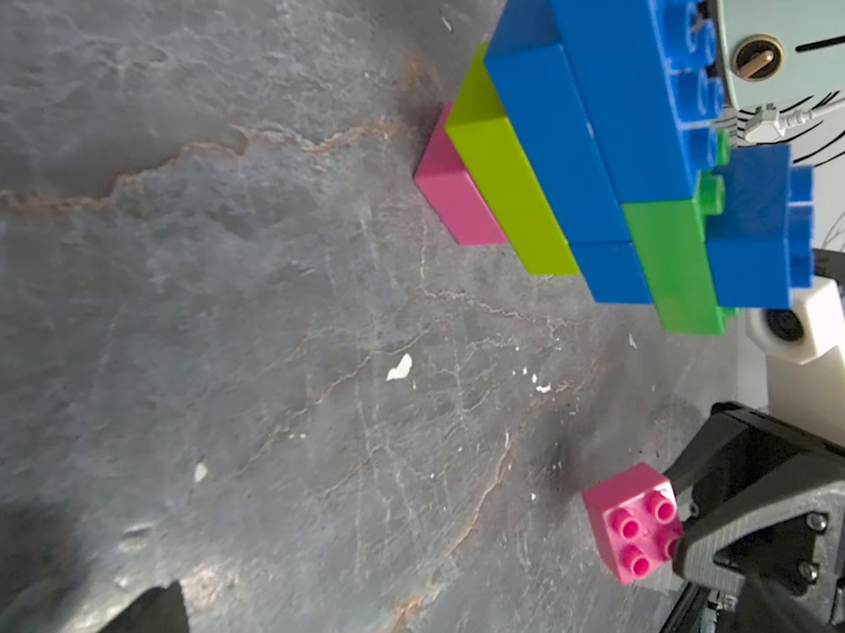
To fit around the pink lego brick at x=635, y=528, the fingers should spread 36 millimetres.
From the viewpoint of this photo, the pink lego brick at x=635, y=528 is 235 millimetres away.
